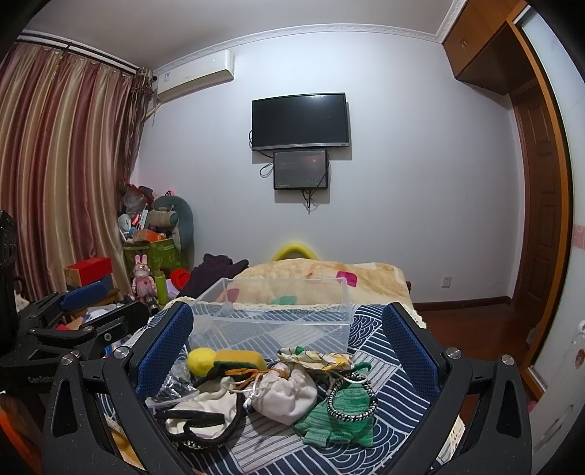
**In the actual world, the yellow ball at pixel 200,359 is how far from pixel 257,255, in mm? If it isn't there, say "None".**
Best guess: 1561 millimeters.

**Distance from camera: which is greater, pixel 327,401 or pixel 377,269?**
My answer is pixel 377,269.

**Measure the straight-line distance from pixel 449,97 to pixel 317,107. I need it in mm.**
It comes to 1186 millimeters.

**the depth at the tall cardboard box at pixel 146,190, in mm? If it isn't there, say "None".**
None

